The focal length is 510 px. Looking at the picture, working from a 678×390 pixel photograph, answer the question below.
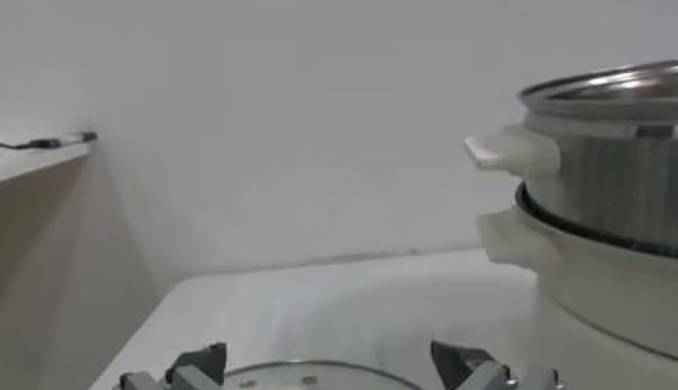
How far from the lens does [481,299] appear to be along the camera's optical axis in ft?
1.813

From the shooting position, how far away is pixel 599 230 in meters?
0.279

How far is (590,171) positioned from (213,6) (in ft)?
1.761

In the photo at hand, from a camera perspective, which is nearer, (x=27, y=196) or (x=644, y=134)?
(x=644, y=134)

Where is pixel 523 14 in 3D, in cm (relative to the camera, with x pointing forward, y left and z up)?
(64.4, -21.7, 21.2)

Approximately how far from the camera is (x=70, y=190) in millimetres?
731

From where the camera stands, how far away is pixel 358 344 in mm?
491

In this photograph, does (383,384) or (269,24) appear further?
(269,24)

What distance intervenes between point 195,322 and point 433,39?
0.449 meters

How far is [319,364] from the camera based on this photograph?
0.455 metres

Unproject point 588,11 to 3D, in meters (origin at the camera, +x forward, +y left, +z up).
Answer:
(0.638, -0.289, 0.212)

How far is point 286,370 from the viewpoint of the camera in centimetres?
45.3

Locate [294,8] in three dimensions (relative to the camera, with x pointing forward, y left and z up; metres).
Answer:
(0.660, 0.057, 0.233)

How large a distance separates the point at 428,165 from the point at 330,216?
0.148 m

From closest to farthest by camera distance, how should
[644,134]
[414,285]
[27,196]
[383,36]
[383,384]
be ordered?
[644,134], [383,384], [414,285], [383,36], [27,196]

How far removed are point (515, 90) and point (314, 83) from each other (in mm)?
250

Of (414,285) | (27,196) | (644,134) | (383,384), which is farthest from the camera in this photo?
(27,196)

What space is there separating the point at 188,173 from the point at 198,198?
0.122 ft

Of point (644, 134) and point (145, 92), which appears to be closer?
point (644, 134)

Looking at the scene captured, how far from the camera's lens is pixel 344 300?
593 millimetres

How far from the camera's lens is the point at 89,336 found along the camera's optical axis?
0.780m

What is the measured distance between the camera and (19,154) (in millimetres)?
584

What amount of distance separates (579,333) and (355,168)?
42.1cm
